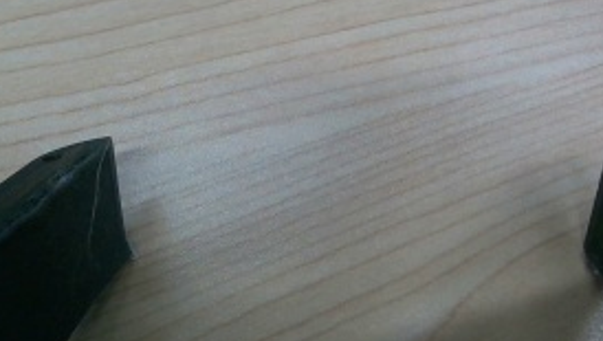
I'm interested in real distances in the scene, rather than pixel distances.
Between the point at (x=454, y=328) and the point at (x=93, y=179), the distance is 7.2 centimetres.
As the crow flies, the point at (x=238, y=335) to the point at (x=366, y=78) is 6.4 centimetres.
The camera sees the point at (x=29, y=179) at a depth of 7.1 centimetres.
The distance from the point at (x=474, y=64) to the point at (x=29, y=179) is 9.7 centimetres.
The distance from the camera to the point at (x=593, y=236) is 9.6 centimetres.
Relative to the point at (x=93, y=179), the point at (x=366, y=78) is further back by 3.7 centimetres.
